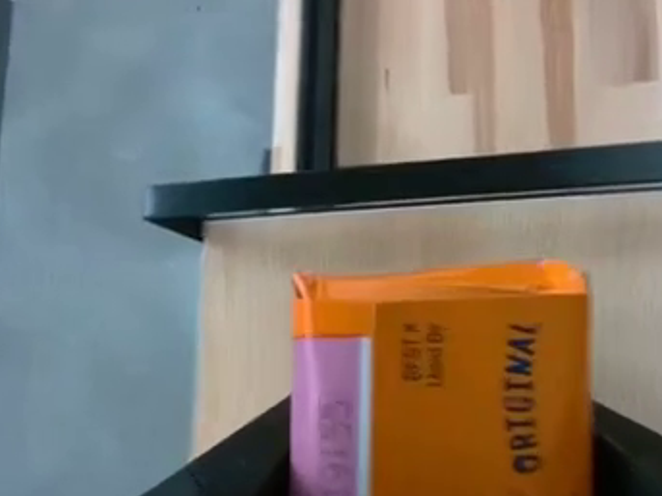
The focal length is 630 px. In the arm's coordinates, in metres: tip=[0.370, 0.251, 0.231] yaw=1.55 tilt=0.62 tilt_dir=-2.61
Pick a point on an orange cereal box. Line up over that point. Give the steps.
Orange cereal box: pixel (441, 464)
Spot straight below the gripper: (443, 421)
Gap right in the picture ≈ 0.008 m
Gap up in the picture ≈ -0.005 m
Picture right, in the arm's axes = (cos(yaw), sin(yaw)) = (cos(1.55), sin(1.55)) = (0.021, 1.000)
Picture up, in the arm's axes = (-sin(yaw), cos(yaw)) = (-1.000, 0.021)
Move = gap right * picture right + gap up * picture up = 0.008 * (0.021, 1.000) + (-0.005) * (-1.000, 0.021) = (0.005, 0.008) m
Goal = tip + move = (0.370, 0.251) + (0.005, 0.008) = (0.375, 0.259) m
Length of the move = sqrt(0.005^2 + 0.008^2) = 0.009 m
Lined up before moving (within 0.02 m)? 0.009 < 0.02, so yes
